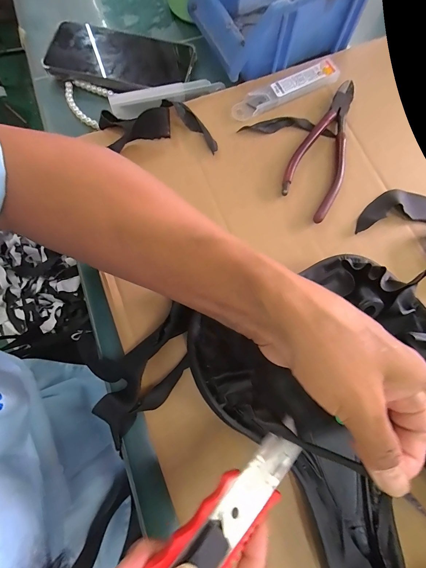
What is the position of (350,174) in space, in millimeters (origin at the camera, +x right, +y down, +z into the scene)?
(140, -111, 273)

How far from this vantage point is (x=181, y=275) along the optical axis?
0.153 metres

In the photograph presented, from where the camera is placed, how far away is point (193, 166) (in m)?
0.278

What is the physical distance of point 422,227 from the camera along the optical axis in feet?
0.864

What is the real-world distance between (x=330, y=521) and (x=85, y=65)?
18.89 inches

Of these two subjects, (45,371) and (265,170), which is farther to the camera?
(45,371)

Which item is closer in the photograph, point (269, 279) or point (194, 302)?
point (269, 279)

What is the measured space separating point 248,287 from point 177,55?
0.330 m

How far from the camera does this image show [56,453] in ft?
0.962

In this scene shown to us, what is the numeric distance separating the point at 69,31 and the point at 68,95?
0.087 meters

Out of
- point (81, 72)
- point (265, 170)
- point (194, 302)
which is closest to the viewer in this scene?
point (194, 302)

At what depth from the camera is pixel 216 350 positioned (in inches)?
7.24

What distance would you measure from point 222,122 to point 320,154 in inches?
4.33

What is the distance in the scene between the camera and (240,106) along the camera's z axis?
29.4 cm

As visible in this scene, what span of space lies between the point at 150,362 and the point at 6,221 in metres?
0.146

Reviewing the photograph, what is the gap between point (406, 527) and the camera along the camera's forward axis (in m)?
0.229

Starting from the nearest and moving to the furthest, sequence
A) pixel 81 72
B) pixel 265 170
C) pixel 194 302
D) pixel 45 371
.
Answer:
pixel 194 302 → pixel 265 170 → pixel 81 72 → pixel 45 371

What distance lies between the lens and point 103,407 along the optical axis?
0.722 feet

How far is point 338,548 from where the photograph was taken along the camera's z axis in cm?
17.4

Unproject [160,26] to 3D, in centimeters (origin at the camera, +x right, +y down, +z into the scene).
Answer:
(-7.0, -34.0, 35.5)

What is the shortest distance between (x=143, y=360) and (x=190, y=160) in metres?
0.203

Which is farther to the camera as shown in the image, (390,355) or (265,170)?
(265,170)
